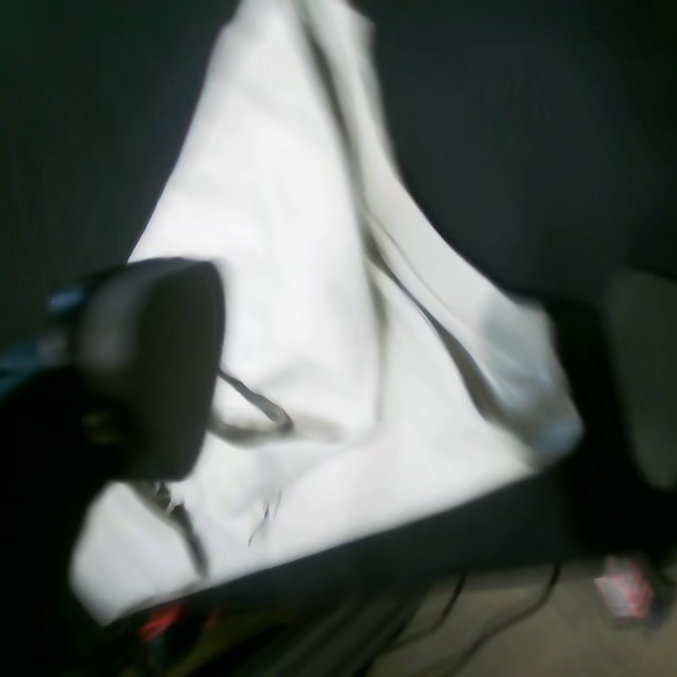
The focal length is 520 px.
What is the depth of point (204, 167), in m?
0.265
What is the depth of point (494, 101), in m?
0.173
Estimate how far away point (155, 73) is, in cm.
27.6
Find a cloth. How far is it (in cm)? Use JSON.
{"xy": [381, 341], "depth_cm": 21.6}
